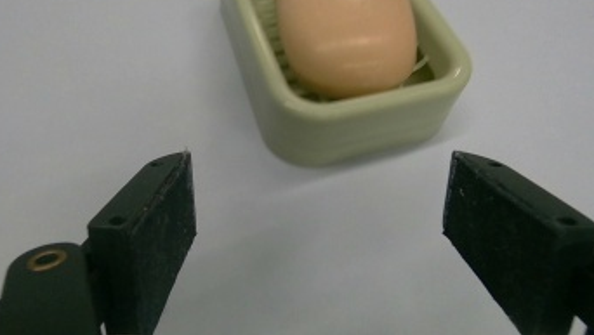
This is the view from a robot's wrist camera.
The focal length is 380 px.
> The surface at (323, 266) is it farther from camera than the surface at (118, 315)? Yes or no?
Yes
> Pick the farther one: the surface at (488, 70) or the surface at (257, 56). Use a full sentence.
Between the surface at (488, 70) and the surface at (257, 56), the more distant from the lens is the surface at (488, 70).
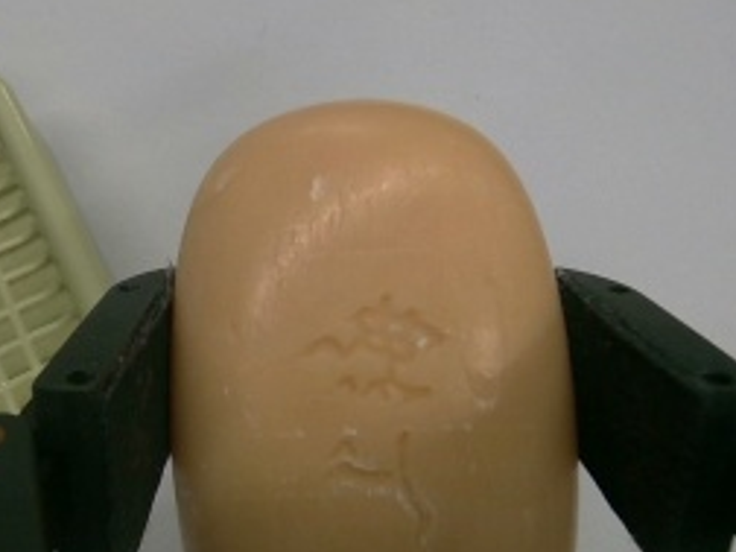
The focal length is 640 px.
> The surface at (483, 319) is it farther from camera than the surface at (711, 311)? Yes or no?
No
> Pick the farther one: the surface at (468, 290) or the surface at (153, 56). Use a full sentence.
Between the surface at (468, 290) and the surface at (153, 56), the more distant from the lens is the surface at (153, 56).
